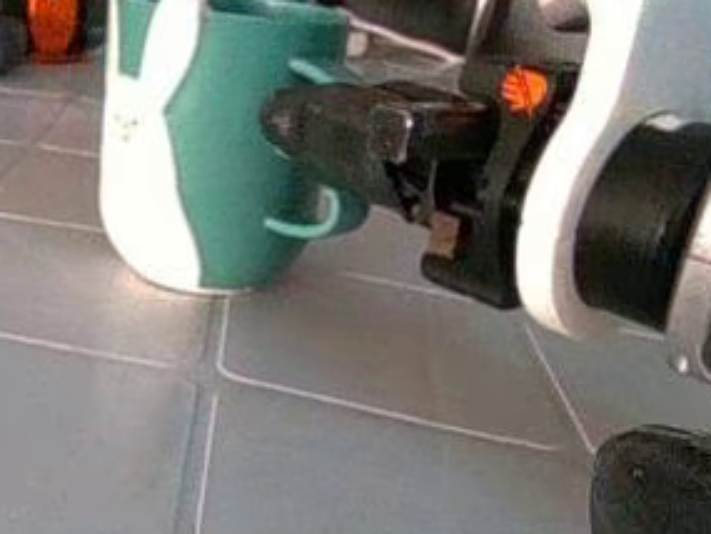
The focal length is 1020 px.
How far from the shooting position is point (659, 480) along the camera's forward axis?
94 mm

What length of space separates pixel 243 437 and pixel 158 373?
41 mm

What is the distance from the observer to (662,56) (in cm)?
24.0

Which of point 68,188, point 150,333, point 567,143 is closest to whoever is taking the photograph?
point 567,143

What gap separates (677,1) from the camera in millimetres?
239

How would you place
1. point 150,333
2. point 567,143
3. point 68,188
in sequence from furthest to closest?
point 68,188 > point 150,333 > point 567,143

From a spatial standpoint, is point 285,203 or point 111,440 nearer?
point 111,440

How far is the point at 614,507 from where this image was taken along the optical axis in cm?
10.0

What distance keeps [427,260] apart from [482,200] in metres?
0.024

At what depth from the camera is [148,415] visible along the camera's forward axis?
0.883ft

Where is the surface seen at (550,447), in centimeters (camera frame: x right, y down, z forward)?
(5.4, 5.1, 29.0)

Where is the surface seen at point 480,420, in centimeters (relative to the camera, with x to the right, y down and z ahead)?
(3.6, 4.5, 30.0)

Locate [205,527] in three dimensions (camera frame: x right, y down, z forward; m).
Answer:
(-0.034, 0.059, 0.225)

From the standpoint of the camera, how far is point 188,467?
0.247m

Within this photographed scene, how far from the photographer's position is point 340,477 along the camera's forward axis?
0.255 metres

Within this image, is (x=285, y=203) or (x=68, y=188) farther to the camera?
(x=68, y=188)

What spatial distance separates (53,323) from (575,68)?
170 mm

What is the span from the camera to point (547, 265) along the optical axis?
9.48 inches

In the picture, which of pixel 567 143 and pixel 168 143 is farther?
pixel 168 143

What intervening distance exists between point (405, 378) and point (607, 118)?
0.373ft

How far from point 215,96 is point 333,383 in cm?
9.5

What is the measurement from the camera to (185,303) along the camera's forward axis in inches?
13.58

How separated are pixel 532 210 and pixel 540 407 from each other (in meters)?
0.093
